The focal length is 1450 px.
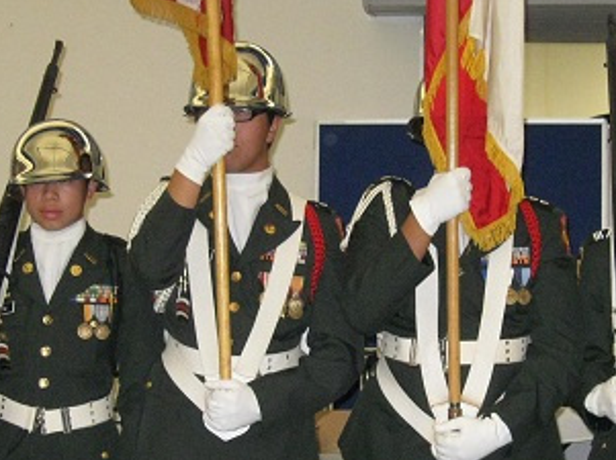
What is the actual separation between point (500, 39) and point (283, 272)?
0.72 meters

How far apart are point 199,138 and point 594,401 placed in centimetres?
105

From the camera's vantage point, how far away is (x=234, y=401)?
297cm

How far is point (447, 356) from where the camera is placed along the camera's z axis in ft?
10.0

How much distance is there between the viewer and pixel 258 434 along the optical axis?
313cm

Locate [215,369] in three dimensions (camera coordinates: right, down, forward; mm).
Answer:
(-197, 298, 3112)

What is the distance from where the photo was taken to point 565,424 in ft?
18.2

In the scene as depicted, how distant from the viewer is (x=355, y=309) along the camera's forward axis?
3.03 metres

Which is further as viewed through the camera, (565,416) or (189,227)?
(565,416)

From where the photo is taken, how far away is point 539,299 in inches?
123

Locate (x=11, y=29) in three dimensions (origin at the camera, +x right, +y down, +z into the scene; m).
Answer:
(-1.45, -0.98, 7.16)

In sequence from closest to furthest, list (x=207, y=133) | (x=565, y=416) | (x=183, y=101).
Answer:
(x=207, y=133) → (x=565, y=416) → (x=183, y=101)

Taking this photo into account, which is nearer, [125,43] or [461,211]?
[461,211]

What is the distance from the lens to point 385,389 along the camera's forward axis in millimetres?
3144

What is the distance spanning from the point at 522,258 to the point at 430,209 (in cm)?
29

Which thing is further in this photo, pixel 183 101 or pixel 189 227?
pixel 183 101

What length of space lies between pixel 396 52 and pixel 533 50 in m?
2.75

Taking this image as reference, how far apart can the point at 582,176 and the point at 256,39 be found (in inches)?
72.1

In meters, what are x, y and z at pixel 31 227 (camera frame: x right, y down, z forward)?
(-0.65, 0.00, 3.43)

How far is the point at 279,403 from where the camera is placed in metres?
3.05

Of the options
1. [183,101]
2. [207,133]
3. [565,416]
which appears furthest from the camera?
[183,101]

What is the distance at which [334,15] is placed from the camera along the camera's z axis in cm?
707

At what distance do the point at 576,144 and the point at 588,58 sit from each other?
3.92 m
